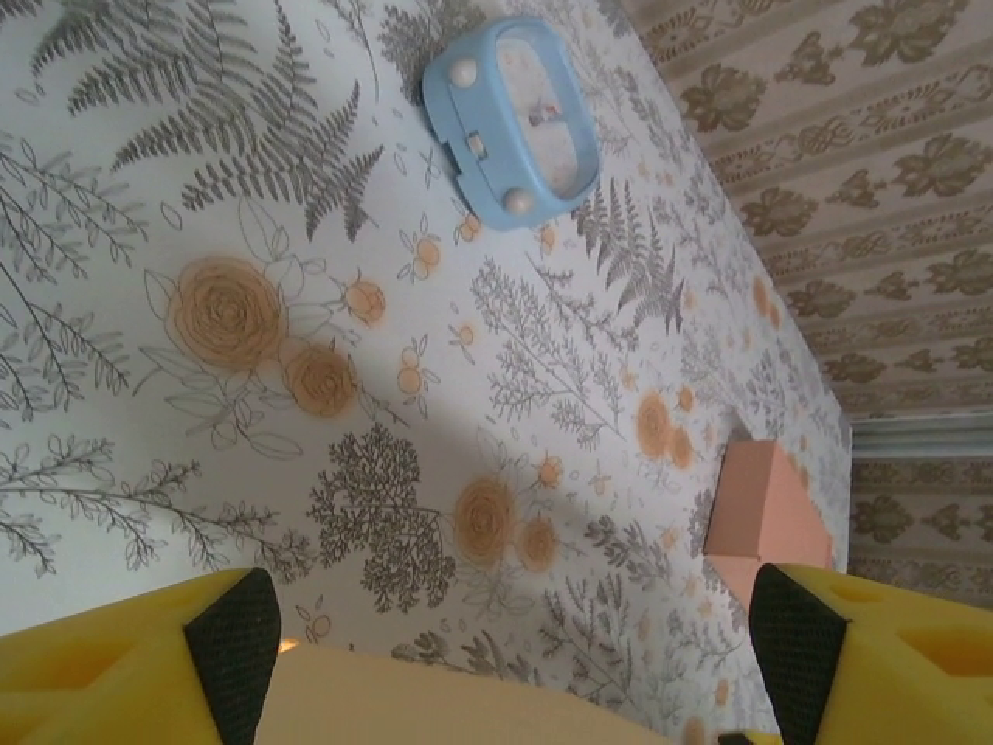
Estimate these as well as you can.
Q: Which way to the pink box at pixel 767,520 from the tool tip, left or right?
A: Right
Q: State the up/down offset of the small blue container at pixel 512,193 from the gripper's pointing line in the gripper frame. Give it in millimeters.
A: 27 mm up
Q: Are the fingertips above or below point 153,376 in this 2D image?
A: Below
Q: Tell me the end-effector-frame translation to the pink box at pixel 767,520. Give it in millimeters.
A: 192 mm right, then 218 mm down, then 282 mm forward
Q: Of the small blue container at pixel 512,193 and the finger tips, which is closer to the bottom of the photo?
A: The finger tips
